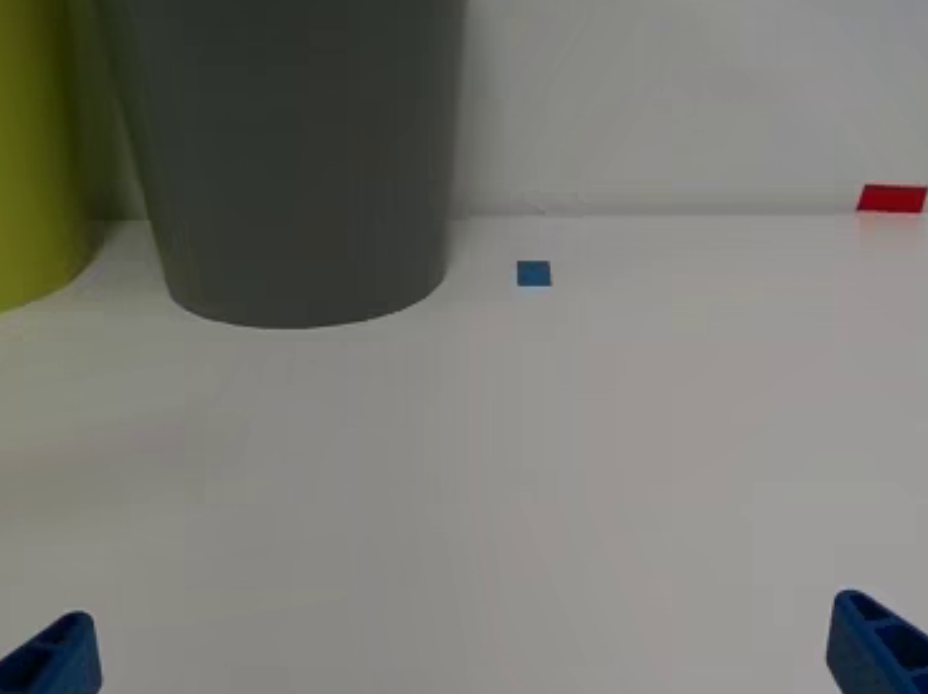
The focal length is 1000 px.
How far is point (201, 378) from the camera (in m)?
0.457
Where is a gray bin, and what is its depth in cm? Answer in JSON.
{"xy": [285, 56], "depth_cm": 43.3}
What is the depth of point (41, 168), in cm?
51.8
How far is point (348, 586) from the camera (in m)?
0.324
